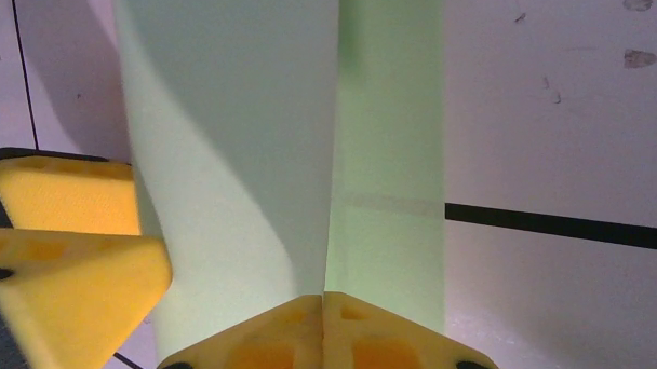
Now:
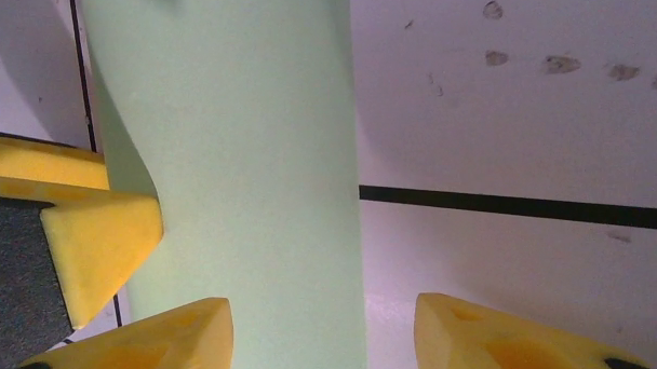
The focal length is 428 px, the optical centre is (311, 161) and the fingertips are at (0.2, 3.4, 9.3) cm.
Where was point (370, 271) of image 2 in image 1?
[453, 301]
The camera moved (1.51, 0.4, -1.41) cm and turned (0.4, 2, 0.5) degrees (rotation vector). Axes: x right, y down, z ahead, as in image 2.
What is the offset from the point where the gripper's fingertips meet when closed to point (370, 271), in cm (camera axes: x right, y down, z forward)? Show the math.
Match in image 1: (453, 301)
Lens distortion: small
With the camera's turn undone = (453, 301) rotated by (-0.4, -2, -0.5) degrees = (438, 302)
Disparity in x = 438 - 370 = 68 px
Pixels from centre = 438 - 311 = 127 px
Depth = (focal length · move right - pixels from centre · move ahead) / disparity = (428 · 1.51 - 127 · (-1.41)) / 68 = (646.28 - (-179.07)) / 68 = 825.35 / 68 = 12.1 cm
Right of the camera = (x - centre x) · depth / focal length = (370 - 311) · 12.1 / 428 = 1.7 cm
Down from the camera = (y - centre y) · depth / focal length = (271 - 161) · 12.1 / 428 = 3.1 cm
Offset = (right, down, depth) - fingertips = (1.7, 3.1, 12.1) - (0.2, 3.4, 9.3) = (1.5, -0.3, 2.8) cm
Between the fingers? no
